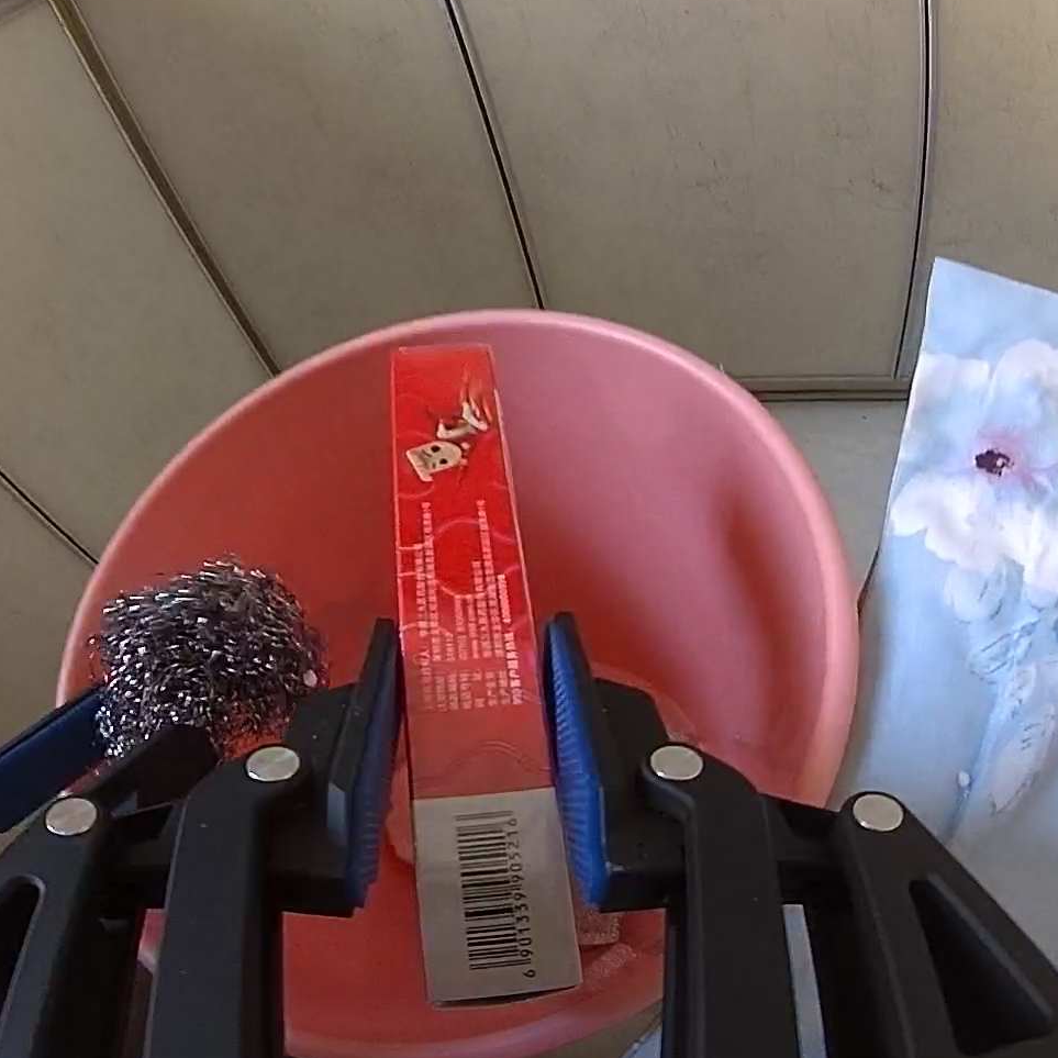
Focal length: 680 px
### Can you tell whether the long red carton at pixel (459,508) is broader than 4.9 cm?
No

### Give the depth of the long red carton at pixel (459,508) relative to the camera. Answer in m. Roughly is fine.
0.14

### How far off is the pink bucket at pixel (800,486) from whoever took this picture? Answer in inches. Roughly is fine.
6

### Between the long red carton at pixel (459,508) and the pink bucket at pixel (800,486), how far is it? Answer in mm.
83

